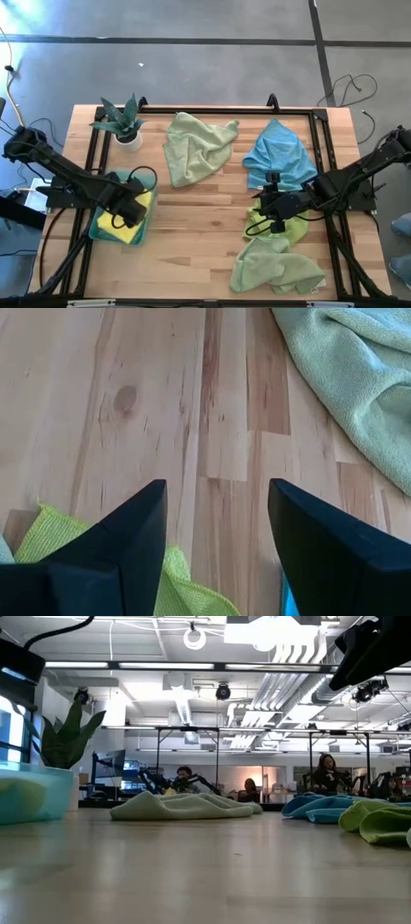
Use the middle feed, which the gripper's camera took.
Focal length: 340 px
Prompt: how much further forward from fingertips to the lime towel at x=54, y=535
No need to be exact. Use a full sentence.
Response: The along-axis distance from the fingertips to the lime towel at x=54, y=535 works out to 9 cm.

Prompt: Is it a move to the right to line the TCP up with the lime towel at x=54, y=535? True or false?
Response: false

